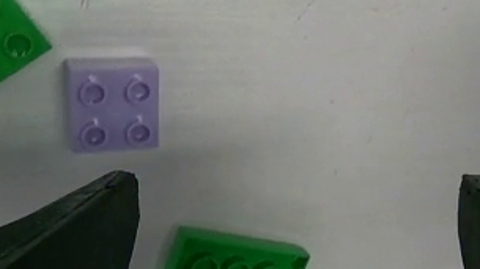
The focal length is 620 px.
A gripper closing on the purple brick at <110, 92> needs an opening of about 3.2 cm.
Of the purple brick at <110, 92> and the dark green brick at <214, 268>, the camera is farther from the dark green brick.
